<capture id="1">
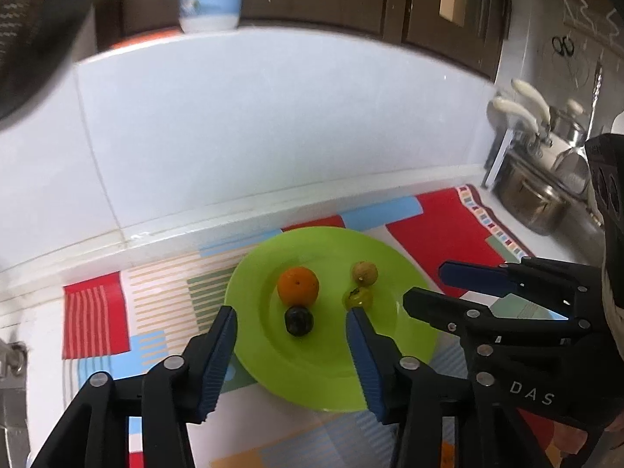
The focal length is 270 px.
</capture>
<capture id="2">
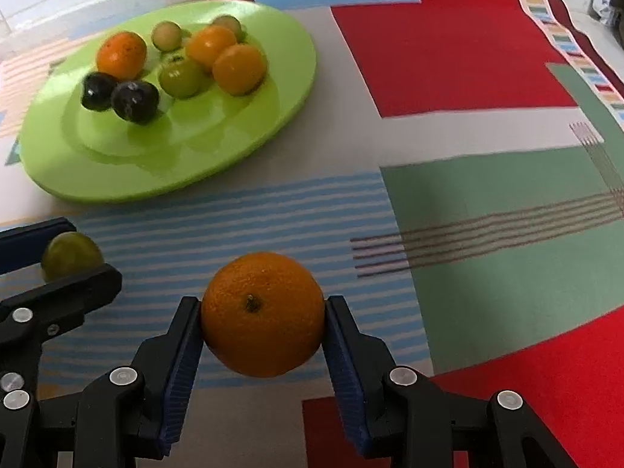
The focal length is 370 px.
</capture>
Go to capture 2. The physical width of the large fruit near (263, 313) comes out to 3.5 centimeters.
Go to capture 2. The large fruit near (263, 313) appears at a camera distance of 9.6 centimeters.
